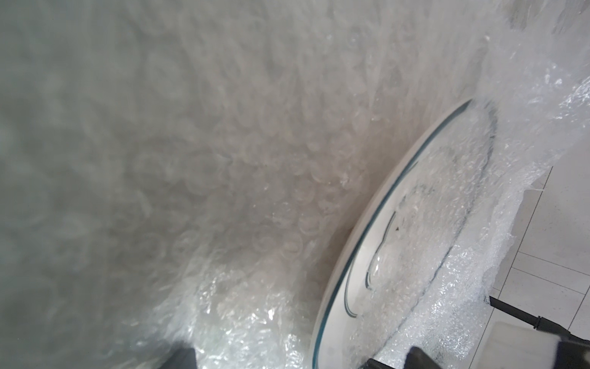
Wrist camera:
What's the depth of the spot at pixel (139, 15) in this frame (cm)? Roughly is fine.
6 cm
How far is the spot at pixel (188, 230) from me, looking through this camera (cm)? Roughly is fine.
8 cm
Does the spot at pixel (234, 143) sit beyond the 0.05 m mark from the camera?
yep
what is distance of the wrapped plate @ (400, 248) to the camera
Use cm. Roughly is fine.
16 cm
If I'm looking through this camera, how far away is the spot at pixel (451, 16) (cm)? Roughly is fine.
13 cm
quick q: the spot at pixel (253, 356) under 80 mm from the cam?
nope
